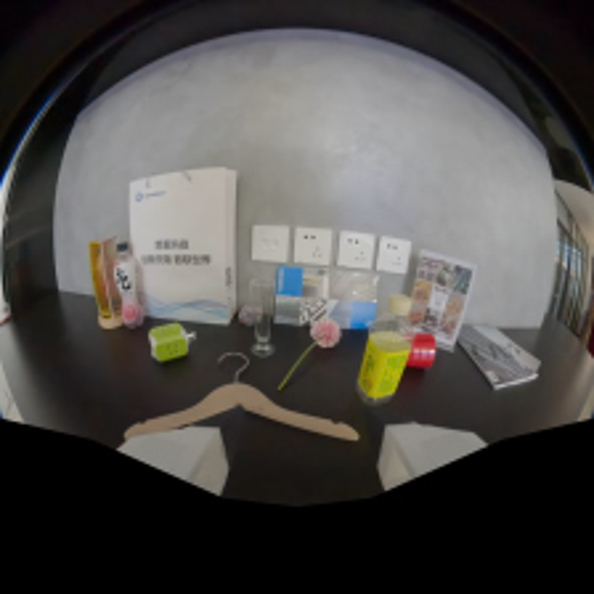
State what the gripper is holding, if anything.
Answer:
nothing
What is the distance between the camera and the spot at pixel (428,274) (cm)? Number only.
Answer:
48.3
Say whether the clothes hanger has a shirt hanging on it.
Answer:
no
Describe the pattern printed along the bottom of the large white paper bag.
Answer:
blue wavy lines
